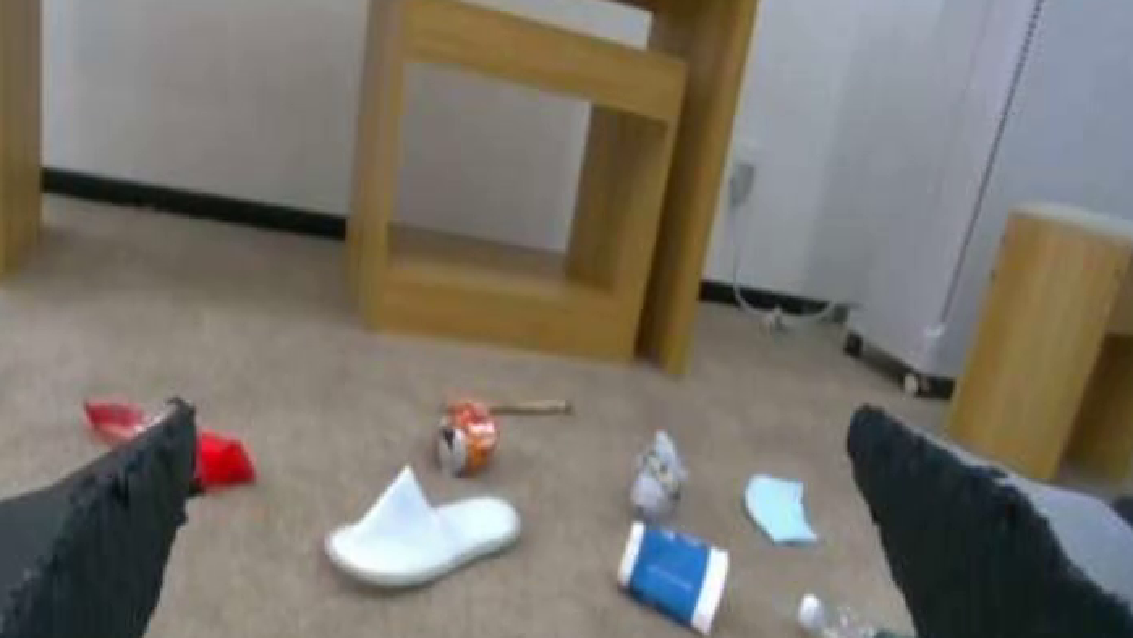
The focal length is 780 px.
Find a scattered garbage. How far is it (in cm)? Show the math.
Pixel: (669, 570)
Edges: (621, 560), (722, 594)
Size in the image = sqrt((722 - 621)^2 + (594 - 560)^2) = 107 px
True size ≈ 11.8 cm
Depth = focal length * true size / size in the image = 780 * 11.8 / 107 = 86.0 cm
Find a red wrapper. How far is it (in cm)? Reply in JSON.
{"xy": [220, 465], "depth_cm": 93.5}
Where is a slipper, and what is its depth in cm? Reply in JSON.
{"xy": [410, 541], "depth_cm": 86.8}
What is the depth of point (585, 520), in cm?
107.0
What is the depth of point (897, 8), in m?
2.271
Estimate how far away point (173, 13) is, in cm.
182.7
